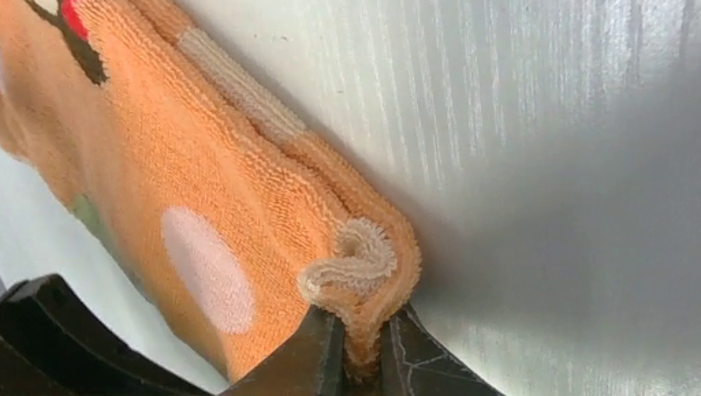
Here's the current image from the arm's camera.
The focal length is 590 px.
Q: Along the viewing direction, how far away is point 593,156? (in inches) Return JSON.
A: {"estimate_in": 3.7}
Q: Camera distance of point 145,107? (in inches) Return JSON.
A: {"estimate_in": 6.6}
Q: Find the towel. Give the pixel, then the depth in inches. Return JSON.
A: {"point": [204, 191], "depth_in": 6.6}
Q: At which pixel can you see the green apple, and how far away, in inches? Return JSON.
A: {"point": null, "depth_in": null}
